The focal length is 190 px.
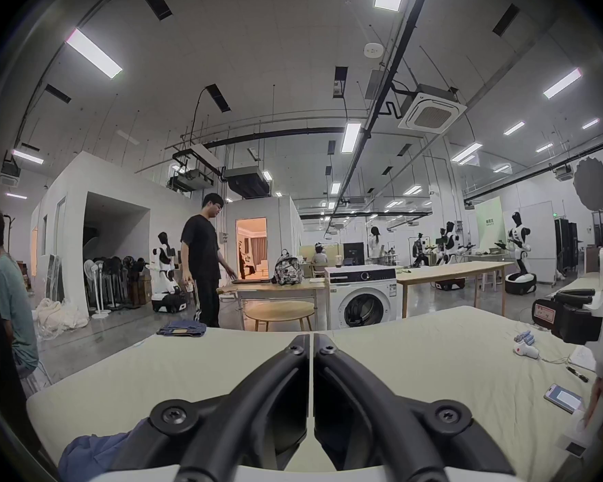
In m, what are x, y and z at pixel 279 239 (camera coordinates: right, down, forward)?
(-0.747, -0.061, 6.678)

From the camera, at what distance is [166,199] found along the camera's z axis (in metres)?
4.706

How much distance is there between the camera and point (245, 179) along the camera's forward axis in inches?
214.80

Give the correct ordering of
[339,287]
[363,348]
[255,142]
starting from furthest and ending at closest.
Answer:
[255,142] → [339,287] → [363,348]

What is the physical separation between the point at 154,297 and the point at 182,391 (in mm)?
3561

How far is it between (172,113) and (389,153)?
845.6 centimetres

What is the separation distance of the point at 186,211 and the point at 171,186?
3.178 ft

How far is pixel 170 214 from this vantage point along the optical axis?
4.861 metres

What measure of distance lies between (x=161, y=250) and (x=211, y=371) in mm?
3480

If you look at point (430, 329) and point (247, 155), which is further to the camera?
point (247, 155)

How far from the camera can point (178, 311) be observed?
122.31 inches

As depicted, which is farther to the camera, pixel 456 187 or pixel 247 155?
pixel 247 155

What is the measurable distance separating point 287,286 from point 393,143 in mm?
7744

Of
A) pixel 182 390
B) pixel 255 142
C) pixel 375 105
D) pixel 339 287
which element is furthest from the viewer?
pixel 255 142

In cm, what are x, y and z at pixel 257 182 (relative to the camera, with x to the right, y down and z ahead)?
(-135.0, -179.6, 569.1)

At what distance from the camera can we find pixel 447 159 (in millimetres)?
5593

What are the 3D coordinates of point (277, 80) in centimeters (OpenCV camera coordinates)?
(-63.1, -405.3, 383.3)

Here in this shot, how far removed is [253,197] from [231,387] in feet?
22.427

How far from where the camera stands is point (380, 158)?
8.099 metres

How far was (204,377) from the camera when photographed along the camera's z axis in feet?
1.742

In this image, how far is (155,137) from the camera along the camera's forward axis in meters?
5.071

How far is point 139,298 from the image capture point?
3399 millimetres
